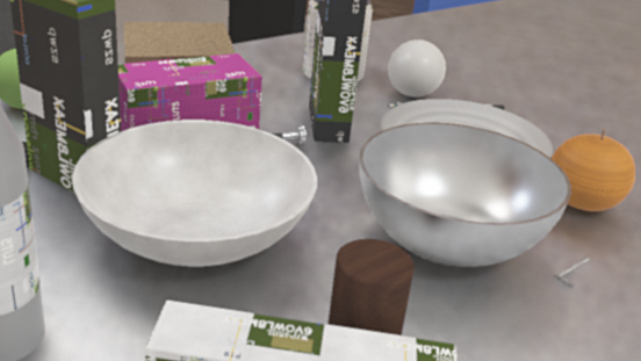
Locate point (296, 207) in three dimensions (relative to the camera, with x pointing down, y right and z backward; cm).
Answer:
(2.2, -2.0, -60.4)

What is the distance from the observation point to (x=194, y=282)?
1.825 feet

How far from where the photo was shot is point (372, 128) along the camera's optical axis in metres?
0.818

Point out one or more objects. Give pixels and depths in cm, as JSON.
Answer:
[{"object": "bowl", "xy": [194, 190], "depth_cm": 65.8}, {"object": "ball", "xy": [417, 67], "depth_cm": 86.0}, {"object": "box", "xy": [189, 91], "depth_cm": 70.0}, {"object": "cylinder", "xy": [371, 287], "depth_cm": 46.9}]

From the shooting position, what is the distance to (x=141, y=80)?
69.2 cm

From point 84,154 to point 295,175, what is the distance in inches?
6.90

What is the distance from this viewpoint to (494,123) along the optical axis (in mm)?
832

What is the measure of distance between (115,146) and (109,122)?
0.86 inches

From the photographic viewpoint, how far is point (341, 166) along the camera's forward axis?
736 millimetres

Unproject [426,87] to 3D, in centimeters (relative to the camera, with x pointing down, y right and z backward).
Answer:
(-10.7, 12.2, -87.3)

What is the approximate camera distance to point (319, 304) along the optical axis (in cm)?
54.9

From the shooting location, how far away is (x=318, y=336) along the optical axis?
459 mm

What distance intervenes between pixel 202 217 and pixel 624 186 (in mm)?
367

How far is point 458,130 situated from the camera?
0.677m

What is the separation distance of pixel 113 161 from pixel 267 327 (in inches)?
9.60
